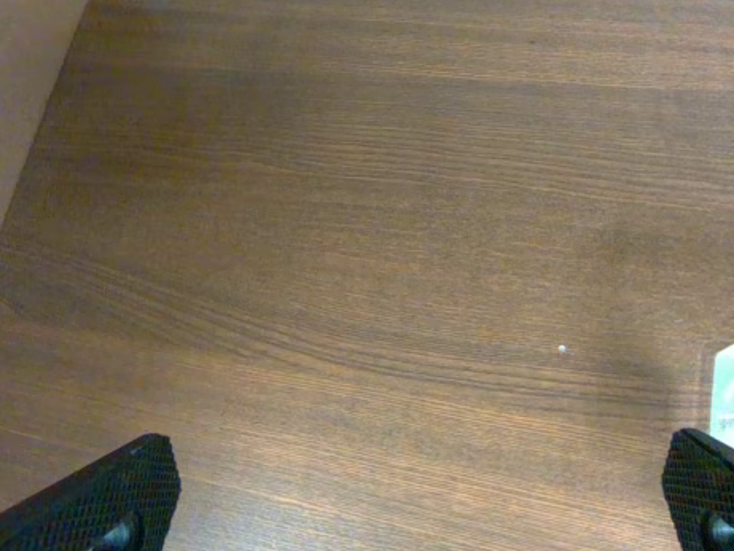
The surface at (x=406, y=451) nearer to the lens than the surface at (x=15, y=121)?
Yes.
Camera distance of the surface at (x=714, y=153)? I need it in cm.
37.9
farther from camera: the surface at (x=19, y=497) or the surface at (x=644, y=461)?
surface at (x=19, y=497)
depth of the surface at (x=403, y=218)
I need it in cm.
44.0
How far off is the surface at (x=710, y=16) from whoever took this picture? I need it in cm.
40.9
